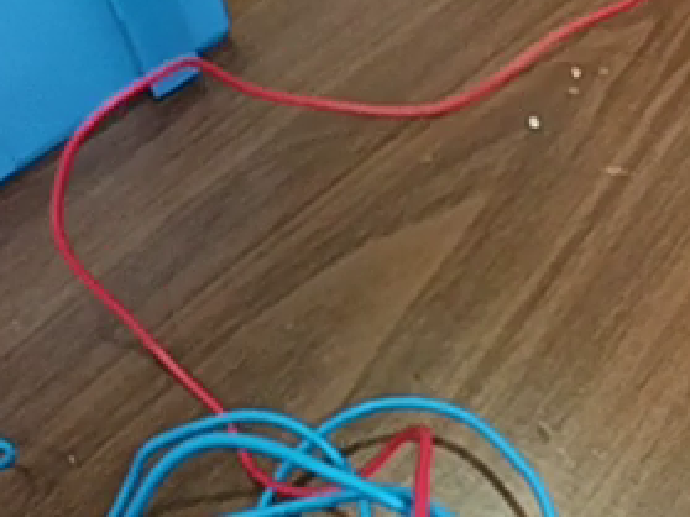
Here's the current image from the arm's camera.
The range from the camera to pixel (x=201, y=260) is 200 mm.
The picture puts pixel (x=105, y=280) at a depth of 201 mm.
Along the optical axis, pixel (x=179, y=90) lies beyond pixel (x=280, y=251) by 36 mm.
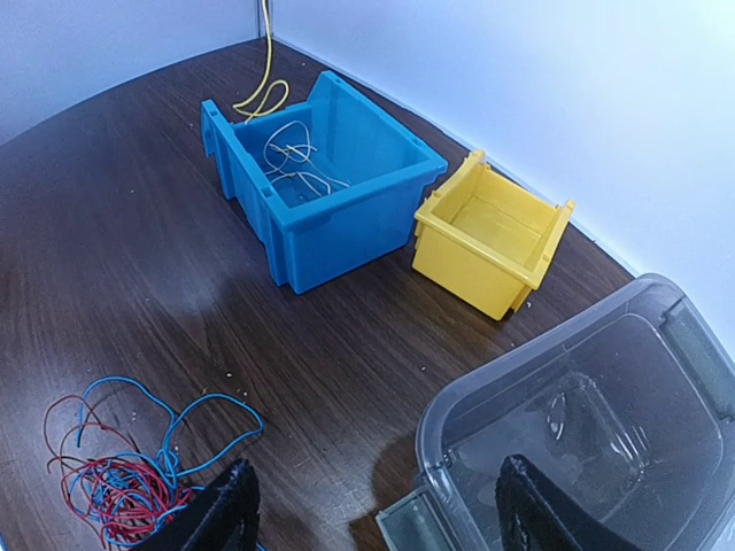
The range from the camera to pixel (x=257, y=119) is 428 mm.
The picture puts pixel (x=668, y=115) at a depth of 322 mm.
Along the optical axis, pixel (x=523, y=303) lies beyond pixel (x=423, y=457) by 219 mm.
